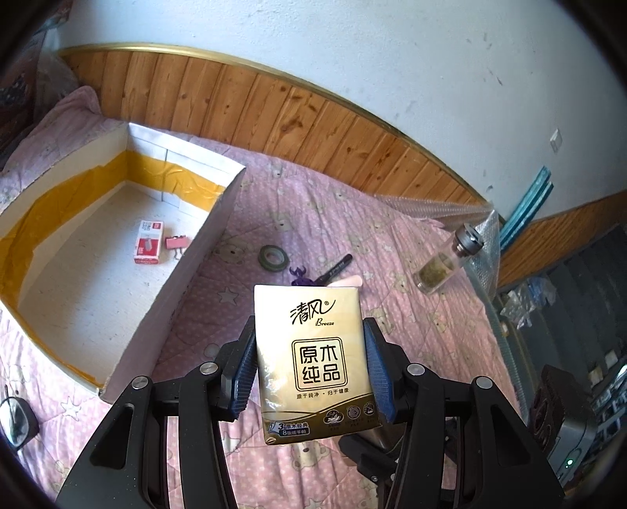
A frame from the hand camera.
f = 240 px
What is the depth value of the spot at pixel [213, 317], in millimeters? 274
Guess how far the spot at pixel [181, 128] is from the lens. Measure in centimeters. 50.5
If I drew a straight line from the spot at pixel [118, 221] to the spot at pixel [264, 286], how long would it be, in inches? 12.9
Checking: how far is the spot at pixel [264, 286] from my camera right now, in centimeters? 11.0
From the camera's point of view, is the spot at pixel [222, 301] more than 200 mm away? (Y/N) Y
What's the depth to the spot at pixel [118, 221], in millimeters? 280
